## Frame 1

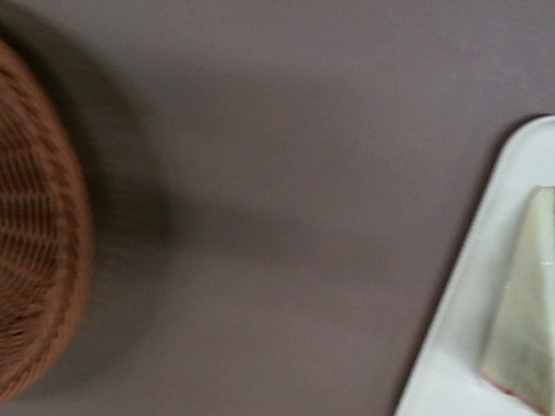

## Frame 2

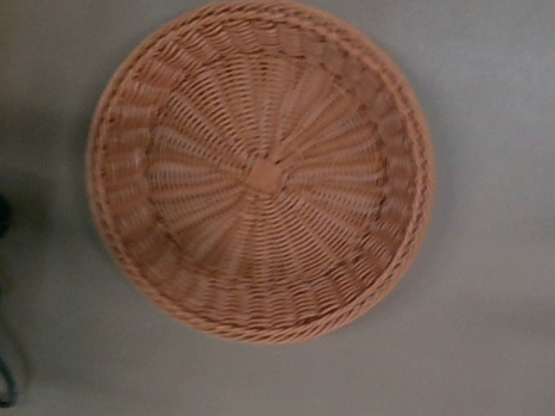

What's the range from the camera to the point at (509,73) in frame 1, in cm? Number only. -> 32.6
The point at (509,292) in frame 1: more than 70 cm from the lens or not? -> Nope
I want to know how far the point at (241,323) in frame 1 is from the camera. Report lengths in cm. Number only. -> 39.5
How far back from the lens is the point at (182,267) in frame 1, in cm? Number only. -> 39.0
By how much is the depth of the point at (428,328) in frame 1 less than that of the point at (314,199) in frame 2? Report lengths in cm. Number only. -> 12.6
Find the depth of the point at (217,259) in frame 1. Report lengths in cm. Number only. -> 38.5
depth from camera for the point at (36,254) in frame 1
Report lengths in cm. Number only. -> 39.0
